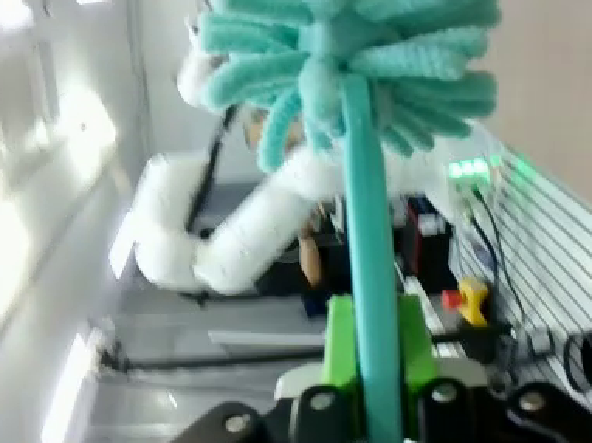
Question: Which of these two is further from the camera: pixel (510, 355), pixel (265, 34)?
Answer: Pixel (510, 355)

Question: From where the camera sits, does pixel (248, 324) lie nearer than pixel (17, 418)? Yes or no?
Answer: No

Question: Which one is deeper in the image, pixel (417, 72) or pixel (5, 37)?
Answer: Pixel (5, 37)

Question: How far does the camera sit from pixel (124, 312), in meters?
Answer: 4.08 metres

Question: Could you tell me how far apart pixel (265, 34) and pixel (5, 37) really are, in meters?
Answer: 3.26 metres

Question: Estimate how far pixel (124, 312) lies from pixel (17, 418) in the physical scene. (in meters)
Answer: 1.56 metres

